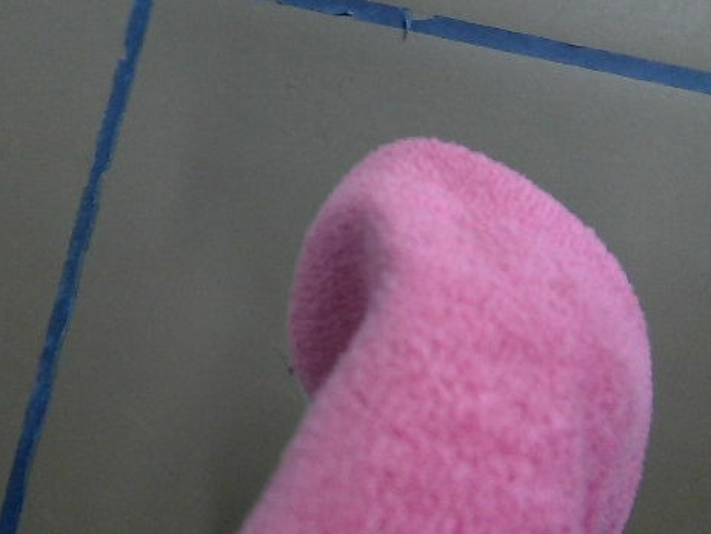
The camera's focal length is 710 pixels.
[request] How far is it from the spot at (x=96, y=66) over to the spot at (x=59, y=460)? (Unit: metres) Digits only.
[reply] 0.187
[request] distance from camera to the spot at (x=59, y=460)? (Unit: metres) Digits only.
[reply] 0.342
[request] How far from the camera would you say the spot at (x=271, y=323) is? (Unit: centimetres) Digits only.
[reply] 33.3
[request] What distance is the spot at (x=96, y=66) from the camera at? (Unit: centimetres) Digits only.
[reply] 35.2
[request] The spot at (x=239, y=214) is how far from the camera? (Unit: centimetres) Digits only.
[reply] 33.8
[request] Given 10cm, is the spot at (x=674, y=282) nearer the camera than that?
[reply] No
